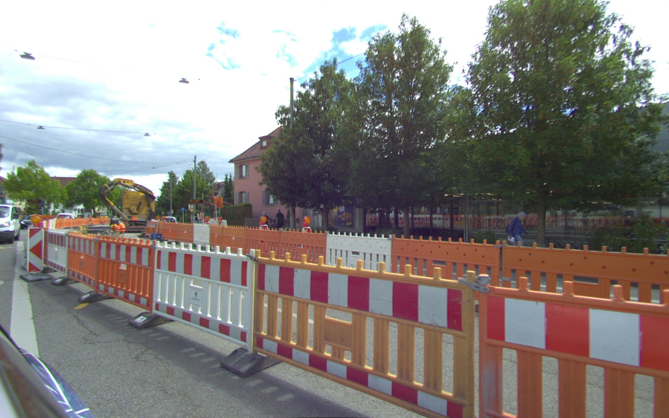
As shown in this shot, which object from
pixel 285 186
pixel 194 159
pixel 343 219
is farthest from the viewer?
pixel 194 159

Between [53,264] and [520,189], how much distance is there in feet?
46.3

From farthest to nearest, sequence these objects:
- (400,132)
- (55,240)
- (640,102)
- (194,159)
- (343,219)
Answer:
(194,159) → (343,219) → (400,132) → (640,102) → (55,240)

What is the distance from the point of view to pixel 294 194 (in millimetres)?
20774

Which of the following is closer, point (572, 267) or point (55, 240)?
point (572, 267)

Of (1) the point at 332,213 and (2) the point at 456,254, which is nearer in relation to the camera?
(2) the point at 456,254

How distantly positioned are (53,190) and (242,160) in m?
51.4

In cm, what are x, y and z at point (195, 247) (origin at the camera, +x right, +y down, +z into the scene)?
(-614, 175, 1592)

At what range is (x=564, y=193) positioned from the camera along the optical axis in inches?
481

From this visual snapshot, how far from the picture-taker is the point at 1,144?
2050cm

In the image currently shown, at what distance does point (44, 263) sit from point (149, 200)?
2289cm

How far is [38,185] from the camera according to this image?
64.1m

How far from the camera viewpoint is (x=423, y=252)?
646 cm

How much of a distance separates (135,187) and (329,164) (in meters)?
19.7

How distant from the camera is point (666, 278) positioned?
4.05 metres

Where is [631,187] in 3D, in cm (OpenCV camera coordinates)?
(921, -61, 1058)

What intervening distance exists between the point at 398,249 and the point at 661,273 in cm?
377

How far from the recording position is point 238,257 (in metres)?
11.7

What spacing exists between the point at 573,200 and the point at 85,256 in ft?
46.0

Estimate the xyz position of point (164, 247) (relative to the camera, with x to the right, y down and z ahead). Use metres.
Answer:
(-7.15, 1.69, 15.08)

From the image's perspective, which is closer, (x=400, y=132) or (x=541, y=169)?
(x=541, y=169)

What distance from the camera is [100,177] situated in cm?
7574

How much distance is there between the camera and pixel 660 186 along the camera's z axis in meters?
10.2
